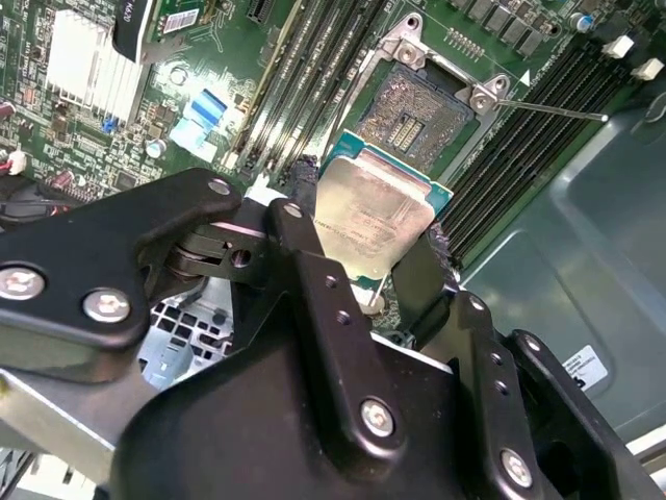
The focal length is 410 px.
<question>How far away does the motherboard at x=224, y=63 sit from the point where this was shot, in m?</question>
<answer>Around 0.215m</answer>
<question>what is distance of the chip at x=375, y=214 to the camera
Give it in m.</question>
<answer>Around 0.144m</answer>
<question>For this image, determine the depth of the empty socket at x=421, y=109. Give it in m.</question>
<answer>Around 0.220m</answer>
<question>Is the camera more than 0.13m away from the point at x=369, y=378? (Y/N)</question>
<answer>N</answer>
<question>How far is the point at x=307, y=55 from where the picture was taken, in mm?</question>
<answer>Around 208mm</answer>
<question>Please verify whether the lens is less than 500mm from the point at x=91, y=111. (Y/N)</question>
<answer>Y</answer>
